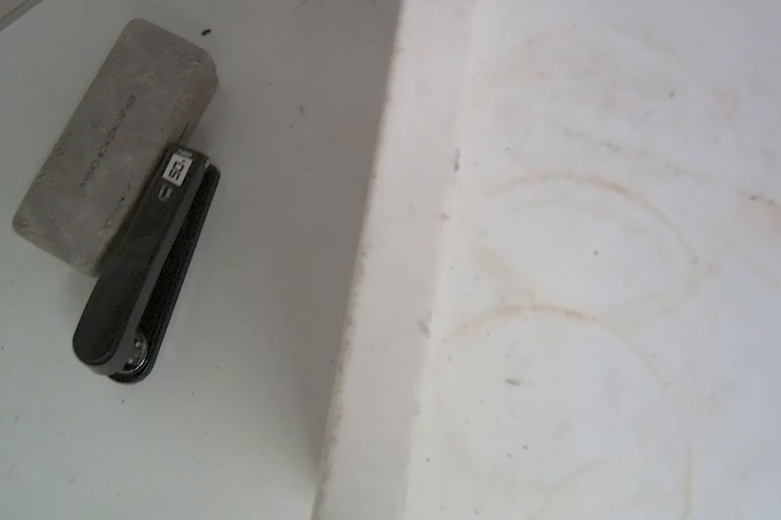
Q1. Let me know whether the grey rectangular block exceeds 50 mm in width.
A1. yes

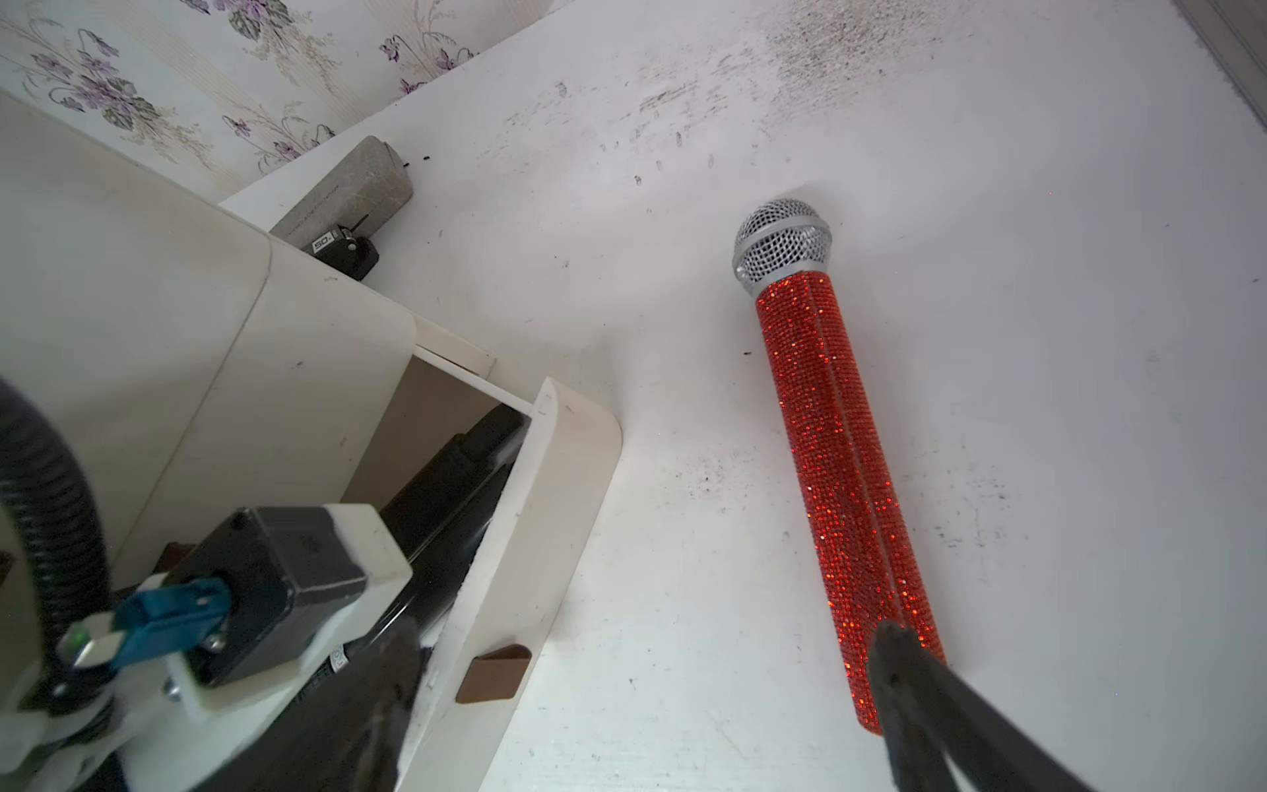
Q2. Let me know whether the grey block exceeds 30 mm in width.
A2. yes

